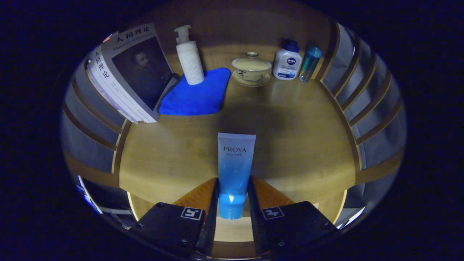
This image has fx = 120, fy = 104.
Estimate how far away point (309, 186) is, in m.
0.133
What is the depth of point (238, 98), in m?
0.220
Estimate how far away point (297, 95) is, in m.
0.222
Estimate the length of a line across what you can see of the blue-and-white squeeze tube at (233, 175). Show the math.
Actual span ≈ 3.4 cm
Opposite edges: (218, 175), (249, 177)
Span in pixels = √((249 − 218)² + (177 − 175)²) = 31 px
